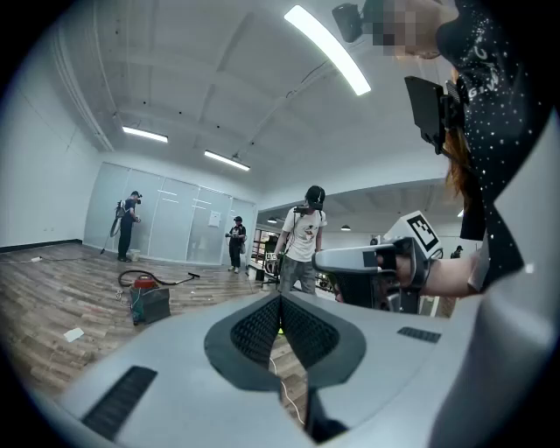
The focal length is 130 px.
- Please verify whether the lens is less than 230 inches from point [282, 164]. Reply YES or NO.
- YES
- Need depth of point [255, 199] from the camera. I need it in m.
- 5.081 meters
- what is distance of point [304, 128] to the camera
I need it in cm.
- 286.9 centimeters
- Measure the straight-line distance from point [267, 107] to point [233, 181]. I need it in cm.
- 277.9 centimeters
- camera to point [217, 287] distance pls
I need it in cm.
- 232.1 centimeters
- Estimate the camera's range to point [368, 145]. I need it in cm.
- 217.4 centimeters
